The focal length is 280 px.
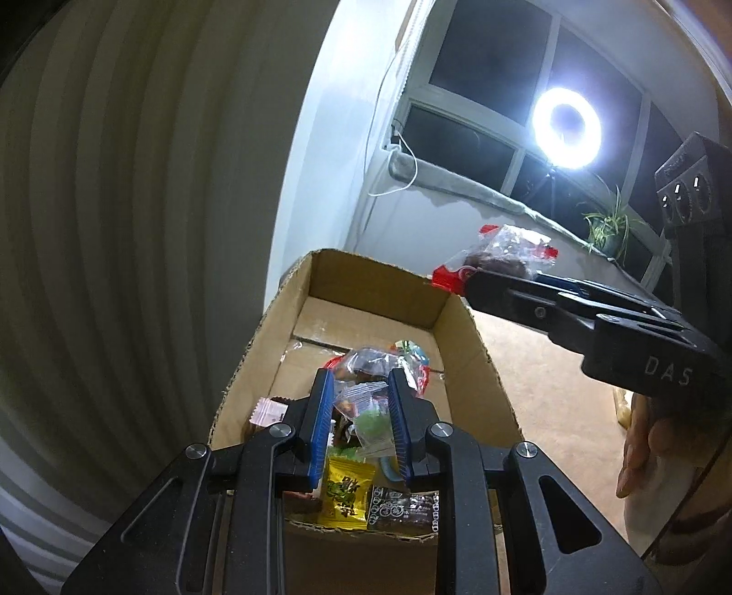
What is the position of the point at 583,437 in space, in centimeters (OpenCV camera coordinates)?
(27.3, 16.2, 23.5)

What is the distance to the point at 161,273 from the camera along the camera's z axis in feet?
0.566

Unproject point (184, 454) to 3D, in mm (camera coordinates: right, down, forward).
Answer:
(-50, 43, 61)

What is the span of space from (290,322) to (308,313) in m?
0.044

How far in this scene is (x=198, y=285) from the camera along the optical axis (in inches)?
6.75

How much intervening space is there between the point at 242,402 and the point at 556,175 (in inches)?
41.05

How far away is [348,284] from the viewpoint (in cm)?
31.6

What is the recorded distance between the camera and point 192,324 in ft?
0.631

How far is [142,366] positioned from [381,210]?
27.77 inches

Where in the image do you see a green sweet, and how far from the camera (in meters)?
(373, 419), 0.117 meters

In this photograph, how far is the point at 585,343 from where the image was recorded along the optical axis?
0.069 meters

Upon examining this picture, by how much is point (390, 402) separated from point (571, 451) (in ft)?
0.903

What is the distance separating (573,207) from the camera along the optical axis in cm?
72.7

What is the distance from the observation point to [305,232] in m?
0.267

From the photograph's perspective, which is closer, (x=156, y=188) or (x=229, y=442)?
(x=229, y=442)

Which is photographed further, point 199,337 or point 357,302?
point 357,302

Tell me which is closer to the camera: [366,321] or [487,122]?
[366,321]

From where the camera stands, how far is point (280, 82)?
0.103 m
